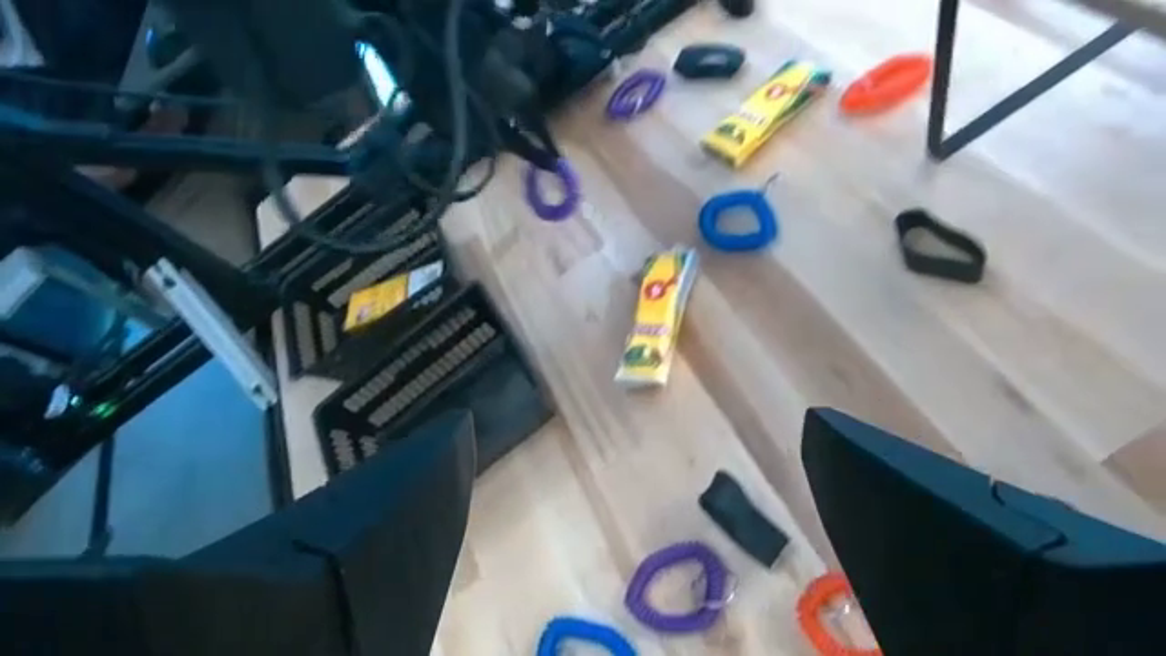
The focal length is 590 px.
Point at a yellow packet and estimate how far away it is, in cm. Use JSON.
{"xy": [669, 270], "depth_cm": 39.2}
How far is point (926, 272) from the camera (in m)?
0.34
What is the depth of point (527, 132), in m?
0.37
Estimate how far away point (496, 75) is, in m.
0.29
